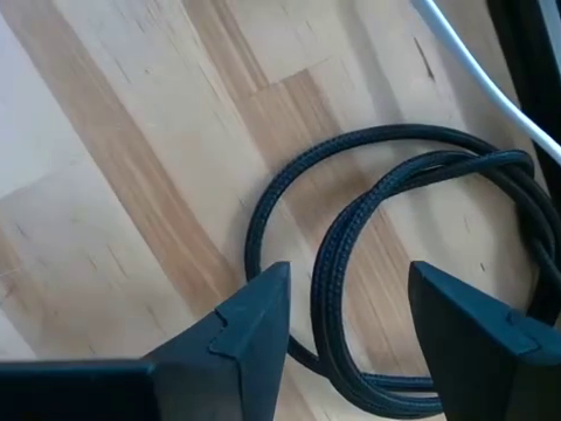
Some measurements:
The spot at (40, 64) to the spot at (380, 379), how far, in centimetres? Leave out the unit.
14.6
How far from the camera would you say the spot at (317, 47) is, in centimetres? Leave out the unit.
12.1
I'd like the distance from the camera to the spot at (70, 194). [centimetres] Leave out the unit.
11.6
Based on this photo, what's the distance between the spot at (383, 36) and the spot at (317, 47), in centimetres? Leave out the unit.
2.4
